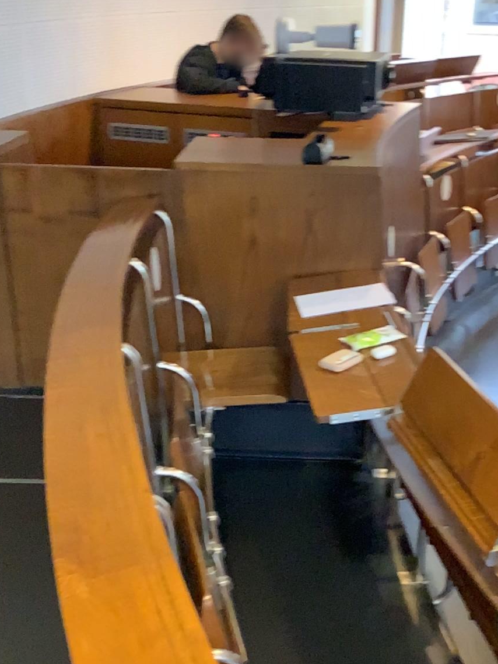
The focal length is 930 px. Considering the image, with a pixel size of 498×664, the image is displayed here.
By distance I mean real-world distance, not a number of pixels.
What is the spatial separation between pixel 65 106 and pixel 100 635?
3.78 metres

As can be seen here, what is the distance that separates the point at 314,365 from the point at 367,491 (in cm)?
94

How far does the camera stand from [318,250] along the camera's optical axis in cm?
330

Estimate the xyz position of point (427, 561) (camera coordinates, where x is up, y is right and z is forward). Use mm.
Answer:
(-721, 562, 2854)

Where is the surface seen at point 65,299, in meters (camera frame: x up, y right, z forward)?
(0.07, -0.43, 2.17)

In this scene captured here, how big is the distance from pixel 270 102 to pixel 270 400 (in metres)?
1.76

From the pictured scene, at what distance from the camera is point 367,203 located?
3.21 metres

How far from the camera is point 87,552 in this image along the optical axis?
1.23 m

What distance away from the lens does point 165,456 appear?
2.42 meters

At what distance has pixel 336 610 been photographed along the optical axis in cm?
268

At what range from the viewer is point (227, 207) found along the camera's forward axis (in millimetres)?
3274

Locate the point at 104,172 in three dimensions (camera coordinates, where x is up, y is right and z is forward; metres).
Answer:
(0.57, -0.51, 3.36)

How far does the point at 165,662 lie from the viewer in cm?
101

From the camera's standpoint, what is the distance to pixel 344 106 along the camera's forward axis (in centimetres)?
420

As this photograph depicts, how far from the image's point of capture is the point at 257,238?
3.30 m

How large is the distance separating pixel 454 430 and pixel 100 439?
79cm
